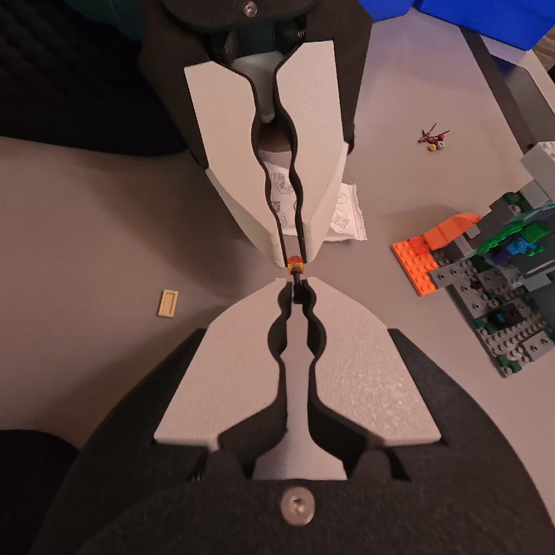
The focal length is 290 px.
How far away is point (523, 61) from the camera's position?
0.54 metres

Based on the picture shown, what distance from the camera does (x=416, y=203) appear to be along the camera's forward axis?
0.899 feet

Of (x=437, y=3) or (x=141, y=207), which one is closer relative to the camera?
(x=141, y=207)

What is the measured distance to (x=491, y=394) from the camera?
0.640ft

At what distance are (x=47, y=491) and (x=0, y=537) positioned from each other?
1.6 centimetres

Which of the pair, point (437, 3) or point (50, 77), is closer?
point (50, 77)

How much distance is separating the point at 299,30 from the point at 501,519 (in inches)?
7.04

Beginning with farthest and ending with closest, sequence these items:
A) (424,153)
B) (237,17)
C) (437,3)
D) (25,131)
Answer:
(437,3), (424,153), (25,131), (237,17)

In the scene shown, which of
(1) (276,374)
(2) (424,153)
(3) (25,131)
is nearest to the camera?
(1) (276,374)

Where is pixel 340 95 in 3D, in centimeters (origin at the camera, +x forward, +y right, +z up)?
(13.1, 2.8, 7.7)

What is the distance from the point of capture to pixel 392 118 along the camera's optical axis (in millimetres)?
331

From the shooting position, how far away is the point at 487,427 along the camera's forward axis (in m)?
0.06

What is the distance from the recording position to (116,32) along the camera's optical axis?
24.4 cm

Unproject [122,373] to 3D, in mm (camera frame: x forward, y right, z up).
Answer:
(150, -78, -50)

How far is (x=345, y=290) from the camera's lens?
207 mm

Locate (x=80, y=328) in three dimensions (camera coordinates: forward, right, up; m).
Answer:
(0.156, -0.101, -0.028)

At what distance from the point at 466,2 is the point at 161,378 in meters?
0.71

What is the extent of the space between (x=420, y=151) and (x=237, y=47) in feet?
0.81

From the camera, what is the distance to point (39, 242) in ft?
0.57

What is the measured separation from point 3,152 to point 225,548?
24.6 centimetres

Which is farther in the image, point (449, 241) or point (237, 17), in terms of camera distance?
point (449, 241)

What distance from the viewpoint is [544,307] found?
23.7cm

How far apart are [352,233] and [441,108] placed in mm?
278
